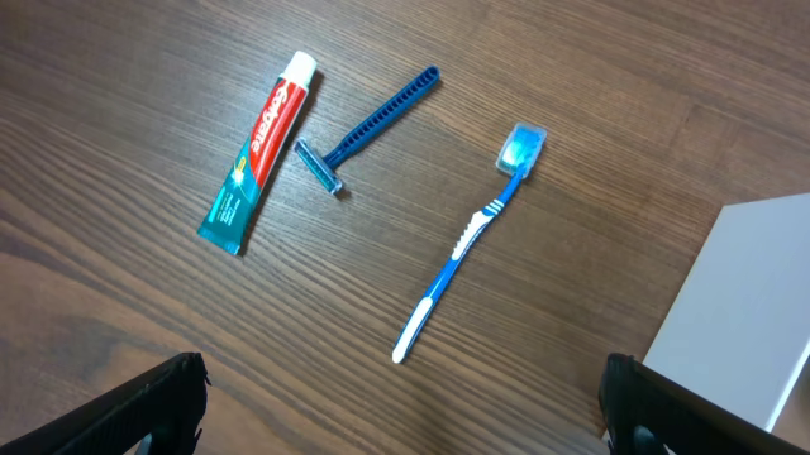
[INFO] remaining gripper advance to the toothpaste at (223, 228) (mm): 181
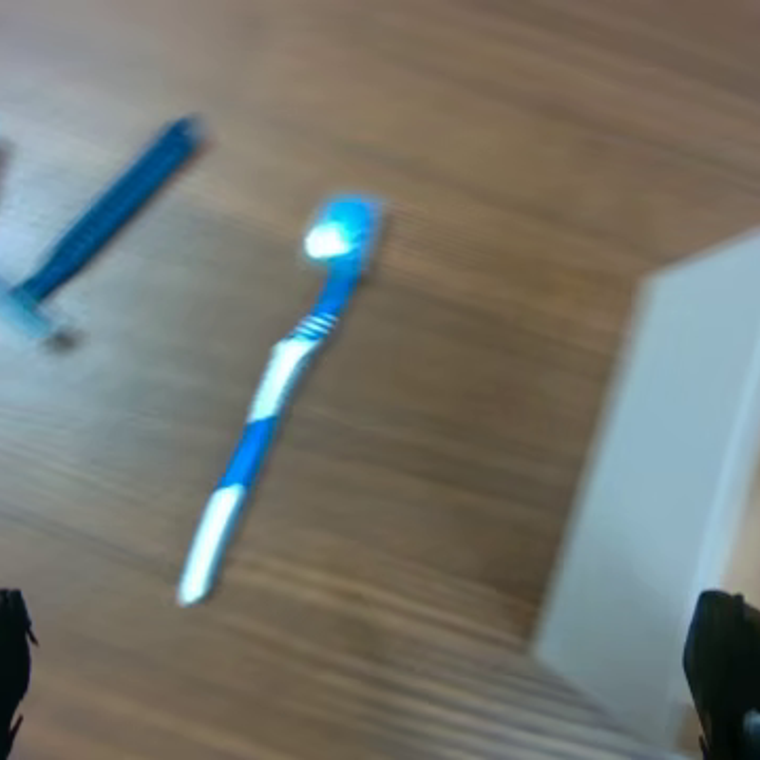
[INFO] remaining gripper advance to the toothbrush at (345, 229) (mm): 225
